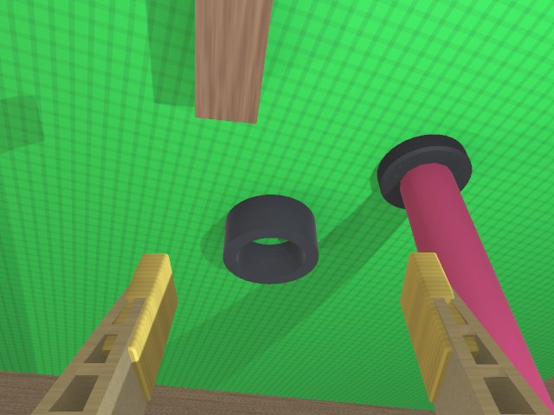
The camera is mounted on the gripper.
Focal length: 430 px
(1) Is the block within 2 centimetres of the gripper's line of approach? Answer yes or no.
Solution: no
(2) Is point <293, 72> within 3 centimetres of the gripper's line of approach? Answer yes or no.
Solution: yes
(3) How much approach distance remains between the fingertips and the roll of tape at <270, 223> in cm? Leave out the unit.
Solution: 26.3
